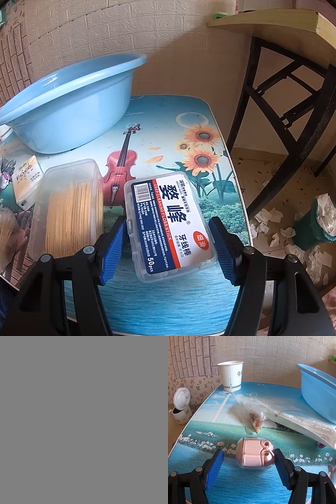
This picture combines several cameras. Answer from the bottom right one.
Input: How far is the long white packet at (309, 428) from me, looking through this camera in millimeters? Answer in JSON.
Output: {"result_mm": 128}
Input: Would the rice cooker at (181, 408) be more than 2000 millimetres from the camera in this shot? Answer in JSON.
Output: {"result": false}
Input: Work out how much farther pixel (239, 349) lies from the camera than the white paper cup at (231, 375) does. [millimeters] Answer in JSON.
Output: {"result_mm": 319}
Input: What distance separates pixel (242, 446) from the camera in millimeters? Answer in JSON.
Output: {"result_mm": 96}
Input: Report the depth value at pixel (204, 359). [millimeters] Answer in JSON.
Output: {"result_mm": 607}
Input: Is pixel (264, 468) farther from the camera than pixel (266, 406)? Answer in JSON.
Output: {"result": false}
